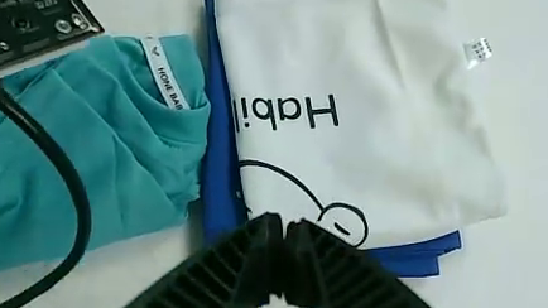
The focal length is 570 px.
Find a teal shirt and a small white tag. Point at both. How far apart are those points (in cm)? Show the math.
Teal shirt: pixel (134, 147), depth ≈ 29.2 cm
Small white tag: pixel (171, 90), depth ≈ 30.6 cm
Difference in the image plane ≈ 3.4 cm
Depth difference = 30.6 - 29.2 = 1.4 cm
Total distance = √(difference in the image plane² + depth difference²) = √(3.4² + 1.4²) = 3.7 cm
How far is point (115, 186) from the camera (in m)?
0.286
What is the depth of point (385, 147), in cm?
31.4
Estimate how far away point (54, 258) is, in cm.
29.0
